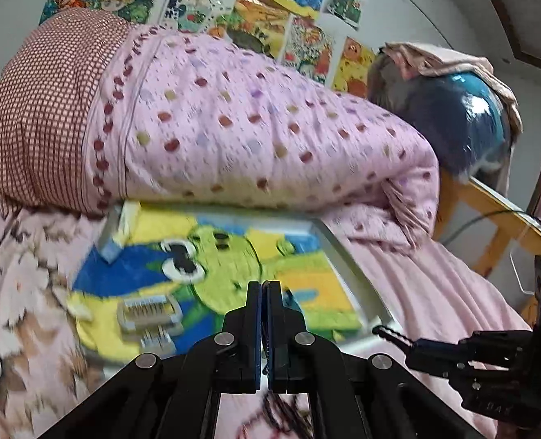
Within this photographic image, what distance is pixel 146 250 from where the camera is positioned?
1.008ft

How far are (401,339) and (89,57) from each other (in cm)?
53.0

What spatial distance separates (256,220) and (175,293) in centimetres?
19.8

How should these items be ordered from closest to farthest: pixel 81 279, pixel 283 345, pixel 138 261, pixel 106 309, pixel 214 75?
1. pixel 283 345
2. pixel 81 279
3. pixel 106 309
4. pixel 138 261
5. pixel 214 75

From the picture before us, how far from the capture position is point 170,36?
1.120 ft

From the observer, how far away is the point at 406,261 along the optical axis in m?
0.46

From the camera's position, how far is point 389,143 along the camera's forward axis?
1.288 ft

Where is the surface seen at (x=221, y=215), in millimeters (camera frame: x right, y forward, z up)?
(-79, 398, 7)

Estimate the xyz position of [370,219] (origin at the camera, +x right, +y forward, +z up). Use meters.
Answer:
(0.209, 0.494, 0.001)

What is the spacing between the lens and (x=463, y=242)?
0.50m

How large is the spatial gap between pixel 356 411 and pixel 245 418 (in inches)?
6.96

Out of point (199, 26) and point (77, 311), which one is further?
point (199, 26)

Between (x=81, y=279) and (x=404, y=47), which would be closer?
(x=81, y=279)

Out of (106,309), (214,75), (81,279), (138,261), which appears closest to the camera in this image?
(81,279)

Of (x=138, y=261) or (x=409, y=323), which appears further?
(x=409, y=323)

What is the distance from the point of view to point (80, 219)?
304 millimetres

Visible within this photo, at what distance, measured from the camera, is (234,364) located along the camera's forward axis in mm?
69

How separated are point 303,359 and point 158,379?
0.05 m

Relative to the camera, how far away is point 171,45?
1.073ft

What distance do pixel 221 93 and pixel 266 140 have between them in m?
0.10

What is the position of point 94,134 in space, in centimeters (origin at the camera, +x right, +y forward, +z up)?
(-22.5, 25.2, 11.2)

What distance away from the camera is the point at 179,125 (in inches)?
11.68

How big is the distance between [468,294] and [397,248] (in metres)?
0.19
